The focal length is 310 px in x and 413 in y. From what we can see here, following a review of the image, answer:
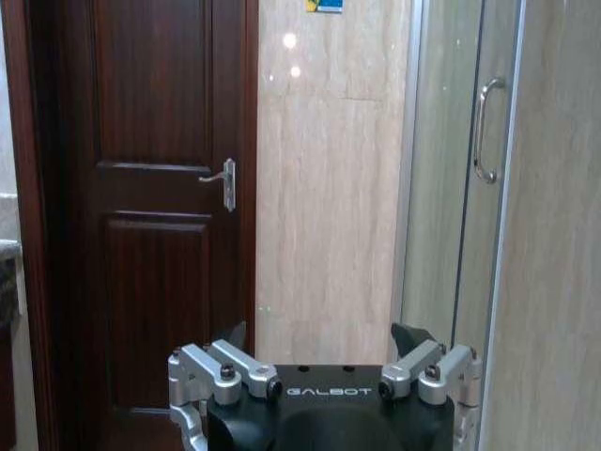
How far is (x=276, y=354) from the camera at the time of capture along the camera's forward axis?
1.121 m

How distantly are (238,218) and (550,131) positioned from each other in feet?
3.588

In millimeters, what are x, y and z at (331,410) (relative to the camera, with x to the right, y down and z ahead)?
(11, 52, 118)

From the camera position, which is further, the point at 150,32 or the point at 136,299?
the point at 136,299

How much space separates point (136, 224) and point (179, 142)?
0.294 meters

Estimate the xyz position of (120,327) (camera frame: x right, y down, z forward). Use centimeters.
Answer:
(-73.6, 29.7, 122.3)

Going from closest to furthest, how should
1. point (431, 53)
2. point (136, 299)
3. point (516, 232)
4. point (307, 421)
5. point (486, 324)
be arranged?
point (307, 421), point (486, 324), point (431, 53), point (516, 232), point (136, 299)

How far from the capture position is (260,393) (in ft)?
0.402

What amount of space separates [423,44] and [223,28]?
0.683 meters

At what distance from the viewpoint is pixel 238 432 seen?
10.7 cm

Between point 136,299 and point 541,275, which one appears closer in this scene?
point 541,275

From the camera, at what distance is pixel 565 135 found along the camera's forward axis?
1.038m

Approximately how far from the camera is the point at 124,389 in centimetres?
125.5

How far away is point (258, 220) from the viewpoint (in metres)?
1.070

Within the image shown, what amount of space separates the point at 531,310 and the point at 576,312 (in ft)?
0.516

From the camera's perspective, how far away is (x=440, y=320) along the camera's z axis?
77.8 centimetres

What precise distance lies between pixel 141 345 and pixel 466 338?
1175mm

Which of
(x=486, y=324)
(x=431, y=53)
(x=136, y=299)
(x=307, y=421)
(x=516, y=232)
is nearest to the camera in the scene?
(x=307, y=421)

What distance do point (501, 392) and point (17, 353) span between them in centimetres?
180.8

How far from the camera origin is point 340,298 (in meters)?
1.095

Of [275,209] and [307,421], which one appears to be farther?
[275,209]

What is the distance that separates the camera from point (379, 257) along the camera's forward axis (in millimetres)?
1075

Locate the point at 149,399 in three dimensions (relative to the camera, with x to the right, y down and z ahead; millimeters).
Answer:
(-639, 532, 1261)
